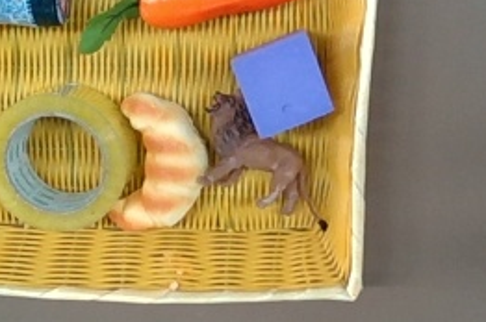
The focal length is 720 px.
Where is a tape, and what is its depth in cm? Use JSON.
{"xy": [49, 208], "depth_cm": 57.9}
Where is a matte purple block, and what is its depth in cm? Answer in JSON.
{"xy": [279, 76], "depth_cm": 52.4}
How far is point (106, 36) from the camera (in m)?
0.56
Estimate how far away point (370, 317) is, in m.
0.62
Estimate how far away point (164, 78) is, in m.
0.59
